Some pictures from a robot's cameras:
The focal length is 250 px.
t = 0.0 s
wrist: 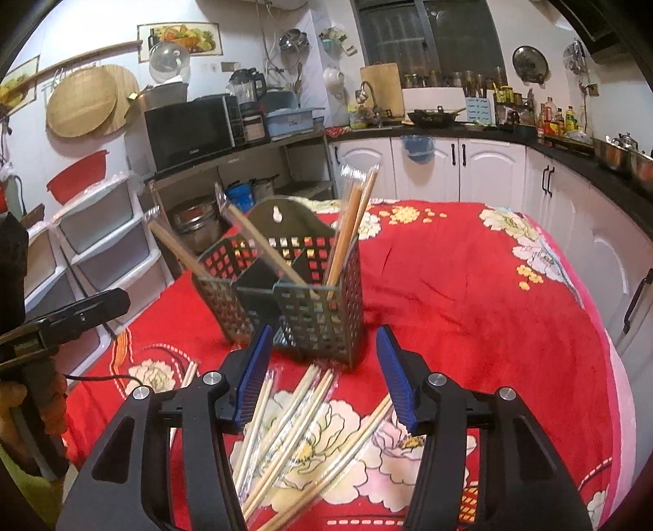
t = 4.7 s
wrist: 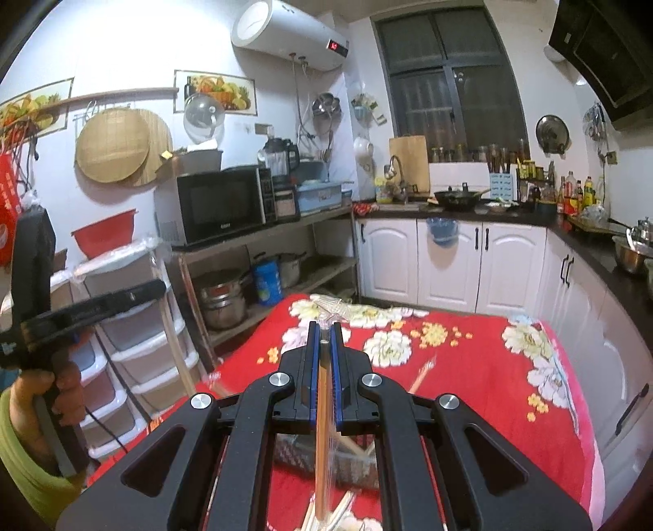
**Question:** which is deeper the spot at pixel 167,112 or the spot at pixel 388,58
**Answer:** the spot at pixel 388,58

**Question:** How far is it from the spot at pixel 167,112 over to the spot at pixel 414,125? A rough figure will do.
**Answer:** about 187 cm

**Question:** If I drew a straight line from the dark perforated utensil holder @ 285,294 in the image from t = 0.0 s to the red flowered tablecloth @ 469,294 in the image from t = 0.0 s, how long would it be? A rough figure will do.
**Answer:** about 23 cm

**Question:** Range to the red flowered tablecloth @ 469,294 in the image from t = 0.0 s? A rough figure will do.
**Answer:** about 28 cm

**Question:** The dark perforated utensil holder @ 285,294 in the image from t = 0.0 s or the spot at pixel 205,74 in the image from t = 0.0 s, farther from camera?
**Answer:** the spot at pixel 205,74 in the image from t = 0.0 s

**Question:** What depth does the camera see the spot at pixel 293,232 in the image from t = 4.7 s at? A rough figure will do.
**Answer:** about 173 cm

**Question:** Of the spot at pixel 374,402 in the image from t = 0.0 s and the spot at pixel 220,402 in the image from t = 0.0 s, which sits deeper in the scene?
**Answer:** the spot at pixel 374,402 in the image from t = 0.0 s

